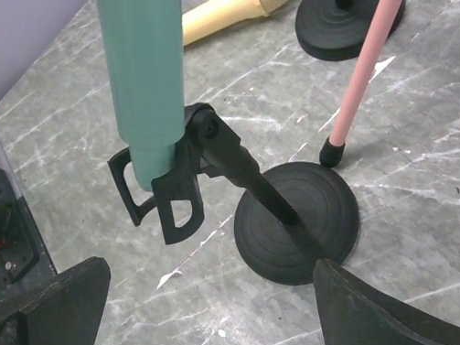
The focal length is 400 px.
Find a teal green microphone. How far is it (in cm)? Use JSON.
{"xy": [140, 22], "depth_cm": 14.8}
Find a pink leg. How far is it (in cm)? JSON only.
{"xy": [371, 54], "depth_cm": 28.1}
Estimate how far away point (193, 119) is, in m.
0.203
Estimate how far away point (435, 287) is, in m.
0.300
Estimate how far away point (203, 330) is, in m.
0.376
